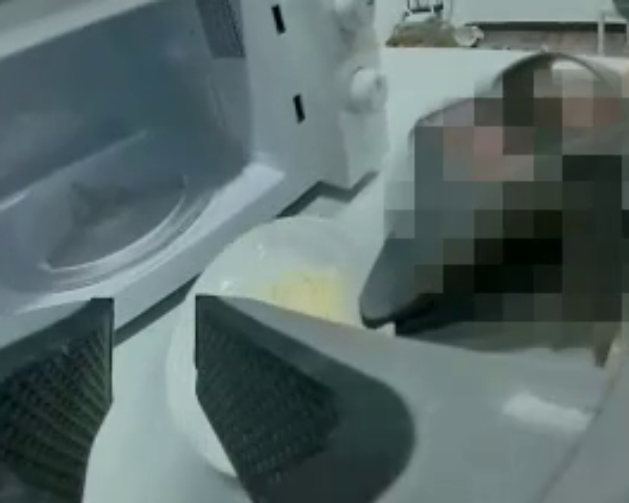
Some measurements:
Compared with the spot at <10, 137>, is the spot at <315, 8> closer to the camera?
yes

Compared with the spot at <182, 435>, is the spot at <480, 239> closer to the camera?
yes

Compared with the spot at <470, 227>, is the spot at <194, 34> closer to the camera?
no

Could you estimate how far the spot at <203, 435> is from the camera? Round it.
0.21 m

How far apart, point to point, are the spot at <470, 227> and the spot at <203, 435>? Round it.
0.18 m

how far between the spot at <480, 239> and the spot at <182, 435>
Round it.
0.19 m

